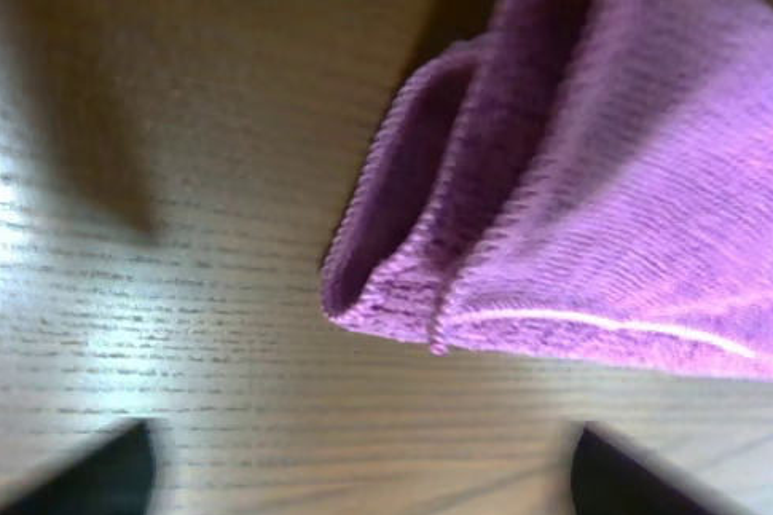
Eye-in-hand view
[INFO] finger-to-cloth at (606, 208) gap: 8.7 centimeters
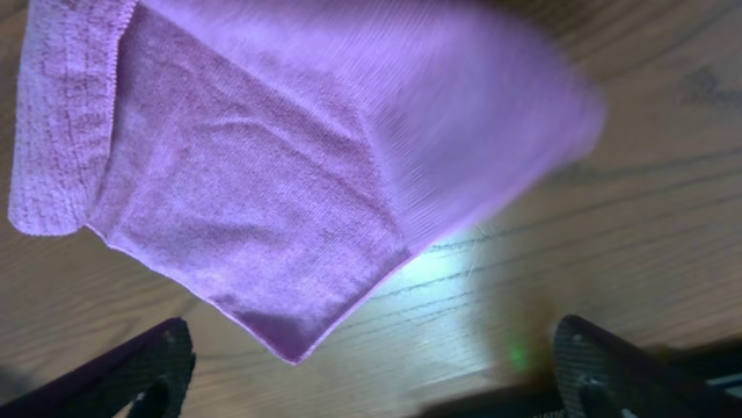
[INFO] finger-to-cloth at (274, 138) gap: 15.7 centimeters
